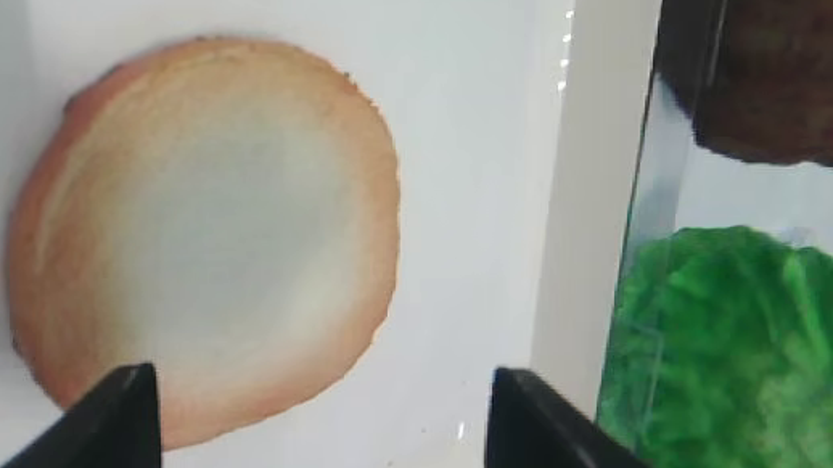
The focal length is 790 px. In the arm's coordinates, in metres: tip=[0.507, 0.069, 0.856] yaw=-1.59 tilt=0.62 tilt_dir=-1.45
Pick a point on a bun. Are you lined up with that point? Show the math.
Bun: at (201, 232)
Where the gripper would land, going straight down: (165, 285)
Offset right in the image ≈ 0.010 m
Offset up in the image ≈ 0.010 m
Image right, in the arm's axes = (cos(yaw), sin(yaw)) = (cos(-1.59), sin(-1.59)) = (-0.019, -1.000)
Image up, in the arm's axes = (-sin(yaw), cos(yaw)) = (1.000, -0.019)
Move = offset right × image right + offset up × image up = 0.010 × (-0.019, -1.000) + 0.010 × (1.000, -0.019) = (0.010, -0.010) m
Target = tip + move = (0.507, 0.069) + (0.010, -0.010) = (0.517, 0.059) m
Distance to move = √(0.010² + (-0.010)²) = 0.014 m
Lined up (within 0.02 m)? 0.014 < 0.02, so yes
